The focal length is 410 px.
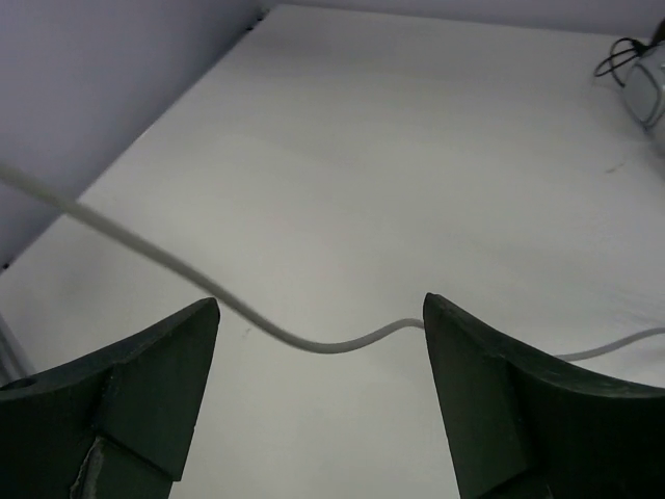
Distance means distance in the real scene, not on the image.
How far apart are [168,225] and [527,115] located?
455mm

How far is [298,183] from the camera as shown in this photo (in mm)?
504

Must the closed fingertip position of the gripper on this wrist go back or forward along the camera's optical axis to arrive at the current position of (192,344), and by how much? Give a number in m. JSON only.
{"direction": "back", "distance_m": 0.025}

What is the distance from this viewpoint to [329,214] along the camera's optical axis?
1.512ft

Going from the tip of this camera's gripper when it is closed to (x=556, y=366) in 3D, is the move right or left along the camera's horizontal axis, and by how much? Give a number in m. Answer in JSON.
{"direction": "right", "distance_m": 0.051}

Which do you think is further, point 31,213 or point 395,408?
point 31,213

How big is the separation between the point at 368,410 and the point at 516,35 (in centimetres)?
48.8

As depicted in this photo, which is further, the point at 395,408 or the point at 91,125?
the point at 91,125

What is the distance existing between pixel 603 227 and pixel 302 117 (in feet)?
1.275

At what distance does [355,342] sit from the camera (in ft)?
1.218

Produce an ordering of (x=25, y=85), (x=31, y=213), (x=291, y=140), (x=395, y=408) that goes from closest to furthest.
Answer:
(x=395, y=408) < (x=291, y=140) < (x=25, y=85) < (x=31, y=213)

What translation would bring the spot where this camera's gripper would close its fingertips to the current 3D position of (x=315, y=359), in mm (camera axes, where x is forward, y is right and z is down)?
(226, -12, 78)

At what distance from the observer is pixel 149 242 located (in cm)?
52.1

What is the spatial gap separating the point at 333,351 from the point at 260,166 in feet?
0.926

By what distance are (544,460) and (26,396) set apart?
0.083 metres

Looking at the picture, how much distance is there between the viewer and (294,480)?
326 millimetres

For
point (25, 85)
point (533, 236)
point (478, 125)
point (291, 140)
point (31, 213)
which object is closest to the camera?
point (533, 236)

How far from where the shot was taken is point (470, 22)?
562mm

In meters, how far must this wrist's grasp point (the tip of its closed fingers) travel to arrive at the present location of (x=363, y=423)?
0.220

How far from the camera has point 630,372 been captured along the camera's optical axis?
290mm

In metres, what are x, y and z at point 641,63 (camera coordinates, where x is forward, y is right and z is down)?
(0.357, 0.270, -0.166)

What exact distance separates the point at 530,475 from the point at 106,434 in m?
0.078

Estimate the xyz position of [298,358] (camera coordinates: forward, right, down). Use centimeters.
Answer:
(38.1, -3.3, 9.8)

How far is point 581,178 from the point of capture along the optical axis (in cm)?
38.3

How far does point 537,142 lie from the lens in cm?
42.0

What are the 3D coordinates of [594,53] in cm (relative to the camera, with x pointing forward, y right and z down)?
(45.8, 29.4, -22.5)
